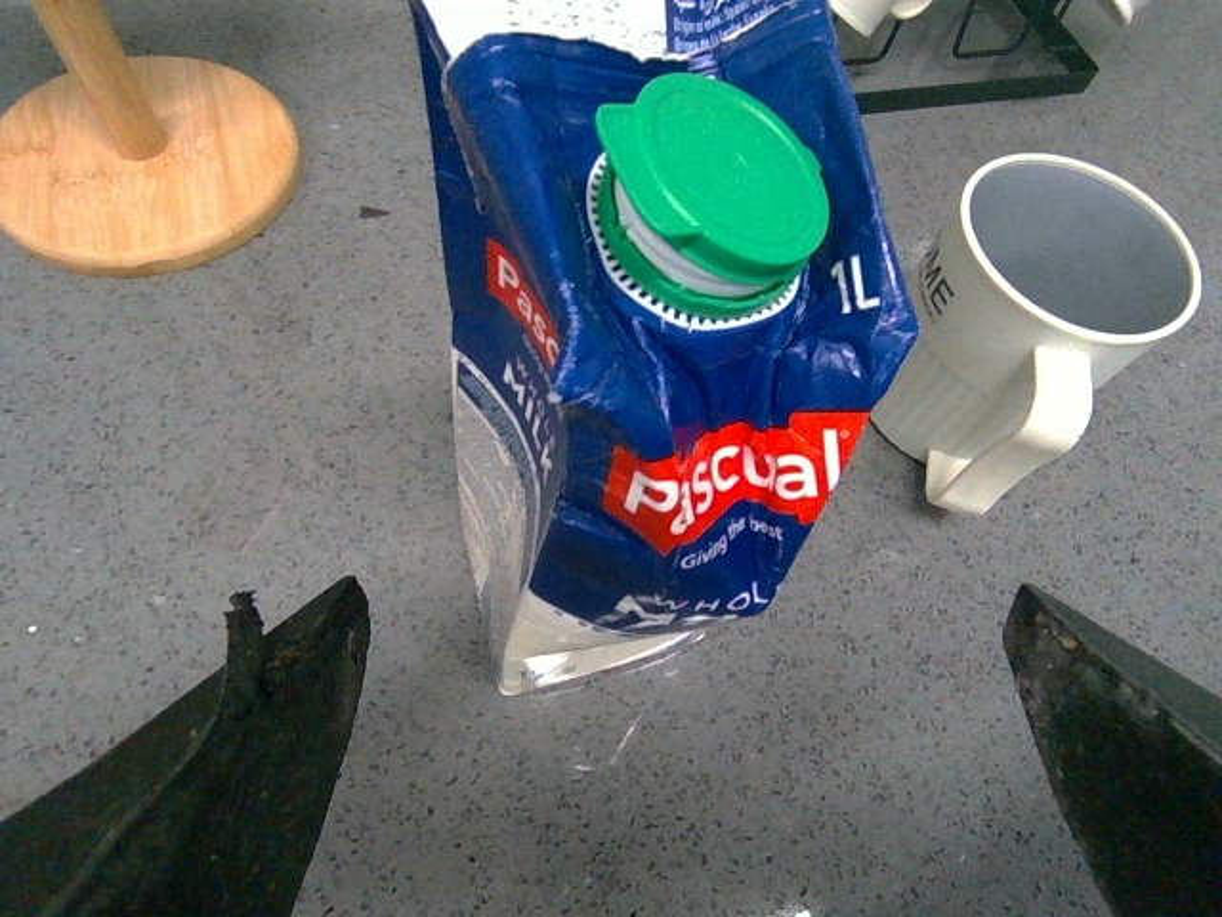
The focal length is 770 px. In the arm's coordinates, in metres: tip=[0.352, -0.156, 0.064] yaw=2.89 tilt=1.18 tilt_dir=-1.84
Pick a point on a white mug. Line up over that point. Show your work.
White mug: at (1058, 272)
Going straight down, the gripper lands at: (599, 855)
Error right in the image ≈ 0.168 m
Error up in the image ≈ 0.193 m
Image right, in the arm's axes = (cos(yaw), sin(yaw)) = (cos(2.89), sin(2.89)) = (-0.969, 0.249)
Image up, in the arm's axes = (-sin(yaw), cos(yaw)) = (-0.249, -0.969)
Move = error right × image right + error up × image up = 0.168 × (-0.969, 0.249) + 0.193 × (-0.249, -0.969) = (-0.211, -0.145) m
New position = tip + move = (0.352, -0.156) + (-0.211, -0.145) = (0.141, -0.301) m
Distance to move = √((-0.211)² + (-0.145)²) = 0.256 m
Lined up before moving (within 0.02 m)? 0.256 ≥ 0.02, so no
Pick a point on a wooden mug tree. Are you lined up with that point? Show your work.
Wooden mug tree: at (142, 163)
Going straight down, the gripper lands at: (599, 855)
Error right in the image ≈ -0.209 m
Error up in the image ≈ 0.256 m
Image right, in the arm's axes = (cos(yaw), sin(yaw)) = (cos(2.89), sin(2.89)) = (-0.969, 0.249)
Image up, in the arm's axes = (-sin(yaw), cos(yaw)) = (-0.249, -0.969)
Move = error right × image right + error up × image up = -0.209 × (-0.969, 0.249) + 0.256 × (-0.249, -0.969) = (0.139, -0.300) m
New position = tip + move = (0.352, -0.156) + (0.139, -0.300) = (0.491, -0.456) m
Distance to move = √(0.139² + (-0.300)²) = 0.331 m
Lined up (within 0.02 m)? 0.331 ≥ 0.02, so no
